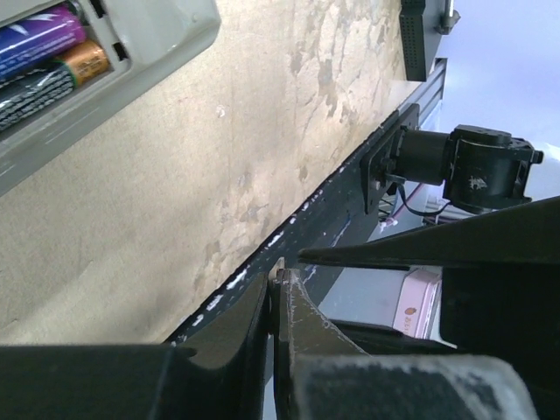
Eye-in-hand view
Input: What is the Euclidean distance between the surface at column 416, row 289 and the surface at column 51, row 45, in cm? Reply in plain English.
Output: A string stretched from the surface at column 416, row 289 to the surface at column 51, row 45 would measure 72.4 centimeters.
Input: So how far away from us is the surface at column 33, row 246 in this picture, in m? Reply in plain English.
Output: In camera coordinates, the surface at column 33, row 246 has a depth of 0.130 meters.
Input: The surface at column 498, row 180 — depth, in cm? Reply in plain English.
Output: The camera sees the surface at column 498, row 180 at a depth of 37.3 centimeters.
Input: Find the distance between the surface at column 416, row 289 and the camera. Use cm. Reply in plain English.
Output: From the viewpoint of this photo, the surface at column 416, row 289 is 71.7 centimeters away.
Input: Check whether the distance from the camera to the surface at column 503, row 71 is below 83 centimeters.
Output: Yes.
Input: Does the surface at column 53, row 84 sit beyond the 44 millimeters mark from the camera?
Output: Yes.
